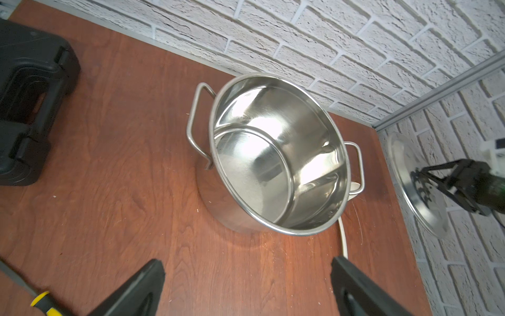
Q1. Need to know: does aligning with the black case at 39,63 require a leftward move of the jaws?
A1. Yes.

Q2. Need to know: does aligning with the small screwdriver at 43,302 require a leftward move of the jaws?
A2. Yes.

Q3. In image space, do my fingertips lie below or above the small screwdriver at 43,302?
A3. In the photo, the fingertips are above the small screwdriver at 43,302.

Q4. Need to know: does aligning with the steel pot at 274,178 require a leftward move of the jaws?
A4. No.

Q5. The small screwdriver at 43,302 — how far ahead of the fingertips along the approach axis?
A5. Roughly 6.1 centimetres ahead of the tips.

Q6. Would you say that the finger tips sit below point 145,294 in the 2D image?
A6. No.

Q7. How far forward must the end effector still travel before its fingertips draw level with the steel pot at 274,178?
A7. Roughly 31.2 centimetres ahead of the tips.

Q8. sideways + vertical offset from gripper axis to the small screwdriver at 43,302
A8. Go 25.9 centimetres to the left and 15.9 centimetres down.

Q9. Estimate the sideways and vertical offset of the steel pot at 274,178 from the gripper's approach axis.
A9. Aligning the claw with the steel pot at 274,178 in the gripper's own frame takes 6.3 centimetres to the right and 14.3 centimetres down.

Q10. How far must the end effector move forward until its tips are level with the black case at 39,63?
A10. 23.4 centimetres ahead.

